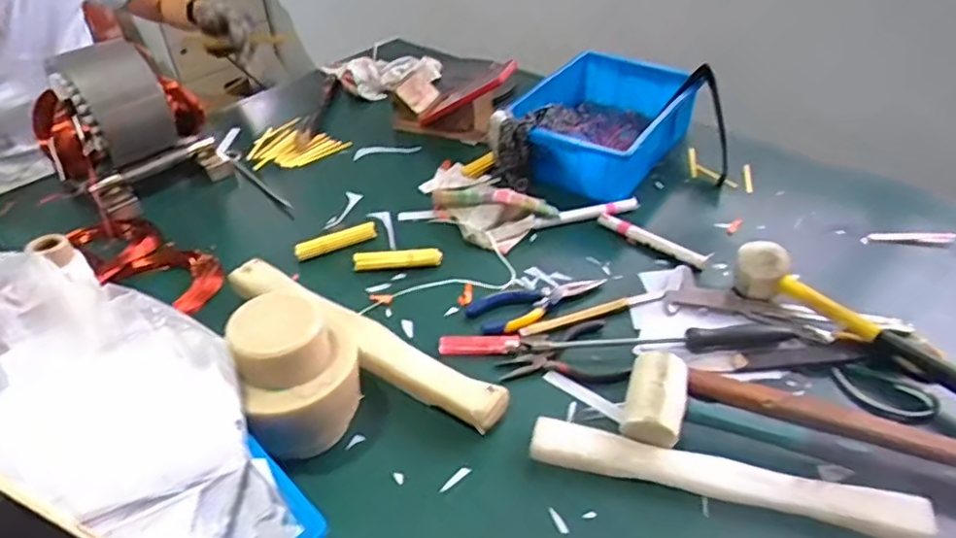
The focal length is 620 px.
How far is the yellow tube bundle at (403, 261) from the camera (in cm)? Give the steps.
Endpoints: (352, 262), (443, 256)
Actual span ~ 10.6 cm
Span in the image = sqrt((443 - 352)**2 + (262 - 256)**2) = 91 px
Depth = focal length * actual span / span in the image = 620 * 10.6 / 91 = 72.2 cm
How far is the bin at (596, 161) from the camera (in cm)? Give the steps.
Endpoints: (507, 109), (693, 109)
Actual span ~ 27.3 cm
Span in the image = 693 - 507 = 186 px
Depth = focal length * actual span / span in the image = 620 * 27.3 / 186 = 91.0 cm
